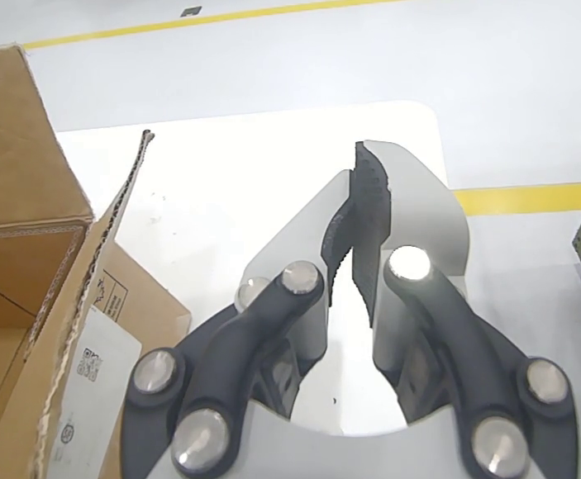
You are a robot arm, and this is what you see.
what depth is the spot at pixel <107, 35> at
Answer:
240 cm.
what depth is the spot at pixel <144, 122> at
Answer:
177 cm.
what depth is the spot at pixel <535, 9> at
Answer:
162 cm.
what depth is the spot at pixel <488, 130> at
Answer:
127 cm.
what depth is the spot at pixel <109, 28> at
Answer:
245 cm.
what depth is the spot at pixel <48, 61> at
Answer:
236 cm.
